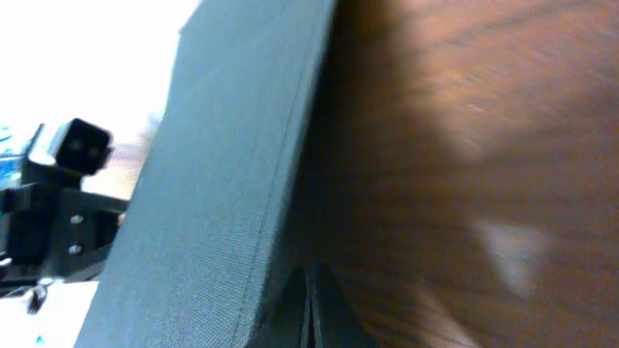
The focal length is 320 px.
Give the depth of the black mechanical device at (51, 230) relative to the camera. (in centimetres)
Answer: 21.6 centimetres
